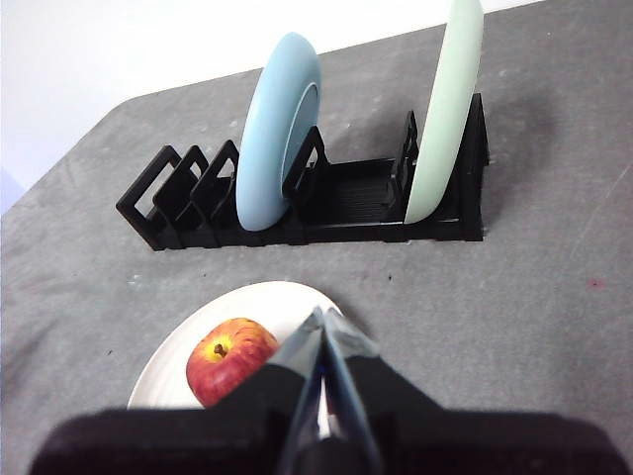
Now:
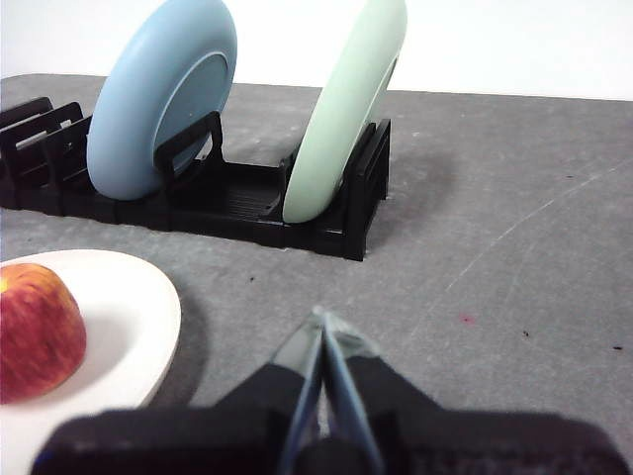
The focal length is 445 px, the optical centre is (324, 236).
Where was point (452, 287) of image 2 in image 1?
[576, 252]
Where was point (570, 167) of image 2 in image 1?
out of view
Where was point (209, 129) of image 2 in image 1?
[312, 143]
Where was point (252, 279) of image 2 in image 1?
[390, 278]
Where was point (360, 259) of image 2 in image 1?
[480, 239]
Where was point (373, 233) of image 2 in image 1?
[486, 206]
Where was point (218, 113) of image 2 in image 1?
[315, 127]
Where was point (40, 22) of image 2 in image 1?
[119, 52]
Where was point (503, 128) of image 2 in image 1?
[597, 38]
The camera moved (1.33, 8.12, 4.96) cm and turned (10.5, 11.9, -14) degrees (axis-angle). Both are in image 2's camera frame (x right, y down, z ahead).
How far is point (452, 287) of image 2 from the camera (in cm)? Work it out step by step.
Match in image 1: (576, 252)
Lens distortion: small
Without the rotation = (576, 252) rotated by (-10.5, -11.9, 14) degrees = (452, 377)
Parallax in y = 377 - 287 = 90 px
Pixels from centre = 377 - 236 = 141 px
Depth = (focal length × move down - pixels from centre × move ahead) / parallax = (445 × 8.12 - 141 × 4.96) / 90 = (3613.4 - 699.36) / 90 = 2914.04 / 90 = 32.4 cm
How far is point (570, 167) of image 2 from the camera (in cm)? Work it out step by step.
Match in image 1: out of view, so can't triangulate
Estimated depth ≈ 48.3 cm
